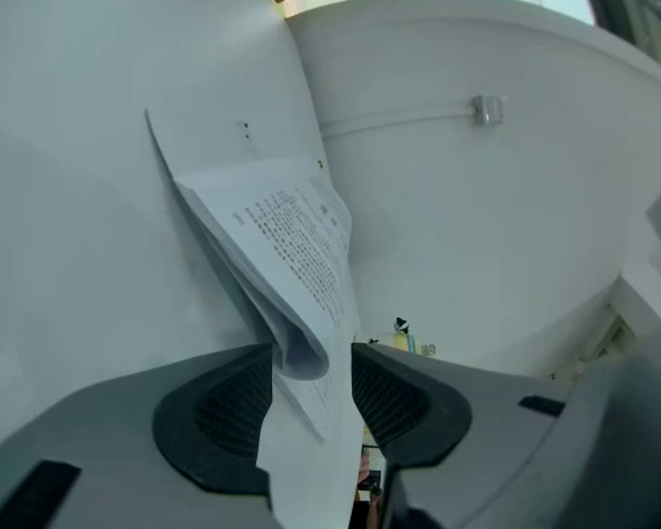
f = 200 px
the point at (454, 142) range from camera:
49.4 cm.
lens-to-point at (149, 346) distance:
6.6 cm.
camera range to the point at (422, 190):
58.8 cm.
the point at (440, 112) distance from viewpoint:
45.3 cm.
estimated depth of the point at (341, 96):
46.0 cm.
